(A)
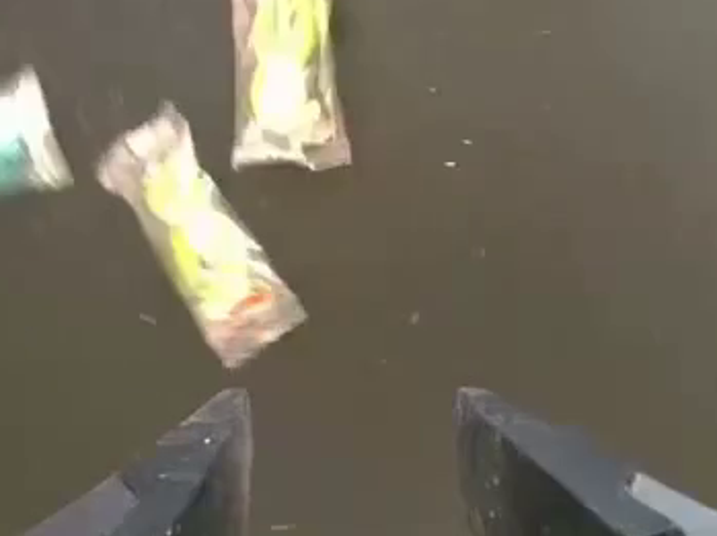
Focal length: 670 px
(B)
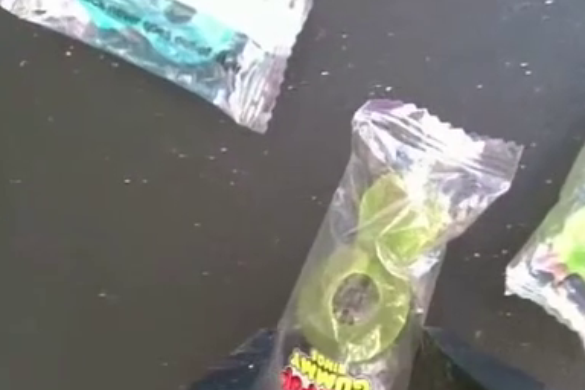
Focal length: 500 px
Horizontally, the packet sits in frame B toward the right.
